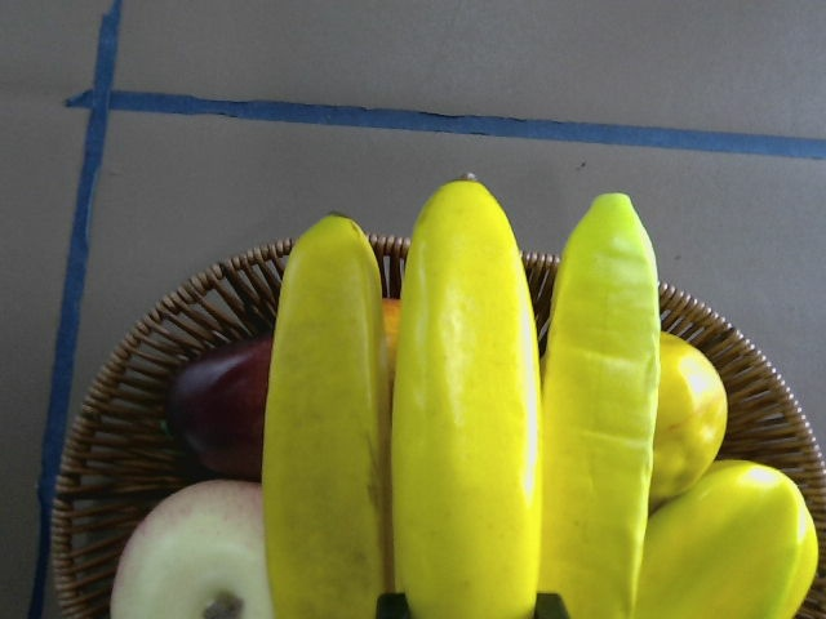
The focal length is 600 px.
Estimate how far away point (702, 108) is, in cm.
30.1
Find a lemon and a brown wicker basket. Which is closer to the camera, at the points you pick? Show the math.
Lemon: at (692, 405), depth ≈ 20.5 cm
Brown wicker basket: at (121, 464), depth ≈ 25.4 cm
Comparison: 20.5 < 25.4
Answer: lemon
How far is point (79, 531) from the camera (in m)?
0.240
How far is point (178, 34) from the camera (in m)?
0.303
